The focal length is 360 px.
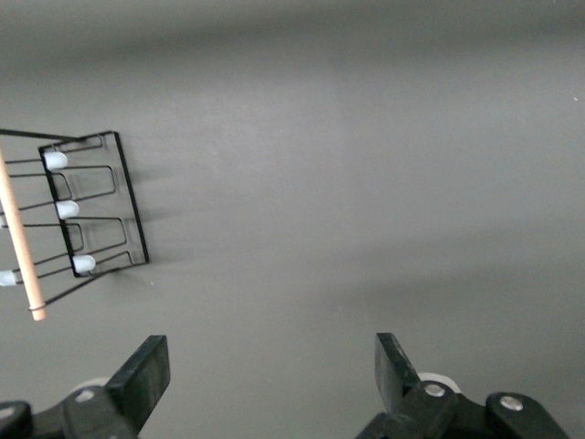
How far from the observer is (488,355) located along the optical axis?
2.001 ft

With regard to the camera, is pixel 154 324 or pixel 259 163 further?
pixel 154 324

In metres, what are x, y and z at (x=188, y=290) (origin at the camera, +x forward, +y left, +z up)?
(0.610, 0.184, -0.115)

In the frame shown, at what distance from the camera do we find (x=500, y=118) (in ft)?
1.833

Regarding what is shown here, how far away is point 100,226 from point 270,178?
302 millimetres

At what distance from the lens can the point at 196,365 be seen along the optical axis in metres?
0.628

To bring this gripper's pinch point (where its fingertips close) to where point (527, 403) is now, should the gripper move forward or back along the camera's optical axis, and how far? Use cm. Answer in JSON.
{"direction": "back", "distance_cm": 6.9}

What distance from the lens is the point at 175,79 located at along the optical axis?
56.5 centimetres

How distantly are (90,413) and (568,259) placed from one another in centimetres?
70.7

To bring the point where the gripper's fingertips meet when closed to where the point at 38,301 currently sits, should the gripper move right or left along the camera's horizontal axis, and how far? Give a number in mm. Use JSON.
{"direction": "left", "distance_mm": 313}

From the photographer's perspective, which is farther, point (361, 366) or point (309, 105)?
point (361, 366)

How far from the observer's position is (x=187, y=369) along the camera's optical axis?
0.629 m

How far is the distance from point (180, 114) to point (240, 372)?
1.487ft

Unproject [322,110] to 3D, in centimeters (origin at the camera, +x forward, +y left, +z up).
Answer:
(56.5, -4.3, 18.1)

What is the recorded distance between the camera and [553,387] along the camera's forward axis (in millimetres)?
614

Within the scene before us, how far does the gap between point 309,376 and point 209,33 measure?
1.954 ft

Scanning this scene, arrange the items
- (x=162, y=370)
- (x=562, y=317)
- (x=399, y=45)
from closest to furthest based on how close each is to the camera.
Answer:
(x=162, y=370)
(x=399, y=45)
(x=562, y=317)

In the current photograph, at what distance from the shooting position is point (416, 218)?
583 mm

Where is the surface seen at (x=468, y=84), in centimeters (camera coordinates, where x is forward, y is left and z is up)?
(55.3, -27.2, 21.9)

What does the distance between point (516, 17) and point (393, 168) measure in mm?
291

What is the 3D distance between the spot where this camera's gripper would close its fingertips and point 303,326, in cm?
46.4

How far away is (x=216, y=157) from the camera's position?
57.9 centimetres

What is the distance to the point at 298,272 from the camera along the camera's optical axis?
23.64 inches

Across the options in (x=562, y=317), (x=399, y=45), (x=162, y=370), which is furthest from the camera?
(x=562, y=317)

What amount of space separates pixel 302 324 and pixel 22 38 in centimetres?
65.0

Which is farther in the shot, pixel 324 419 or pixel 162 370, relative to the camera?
pixel 324 419

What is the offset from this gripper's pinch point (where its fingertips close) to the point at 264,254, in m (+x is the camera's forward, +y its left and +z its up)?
(0.434, 0.041, 0.010)
